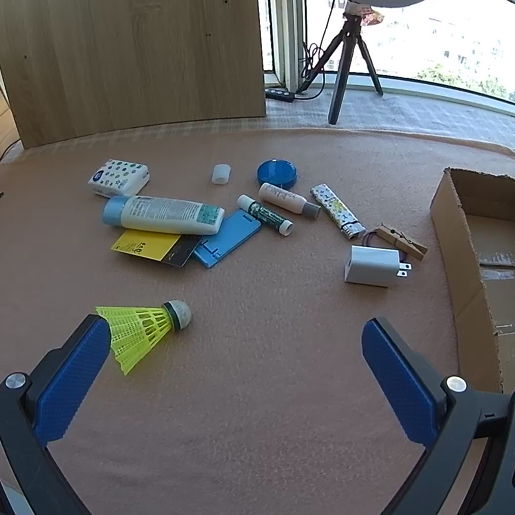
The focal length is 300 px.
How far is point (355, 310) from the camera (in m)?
0.251
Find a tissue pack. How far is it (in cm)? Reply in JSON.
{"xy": [120, 184], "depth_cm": 36.2}
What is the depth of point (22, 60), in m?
0.423
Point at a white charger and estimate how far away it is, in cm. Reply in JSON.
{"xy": [374, 266], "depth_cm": 24.2}
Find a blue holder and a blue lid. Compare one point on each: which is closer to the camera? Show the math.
Blue holder: at (229, 237), depth ≈ 31.6 cm
Blue lid: at (277, 173), depth ≈ 36.4 cm
Compare the depths: 31.6 < 36.4
Closer to the camera: blue holder
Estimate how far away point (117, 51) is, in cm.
42.3
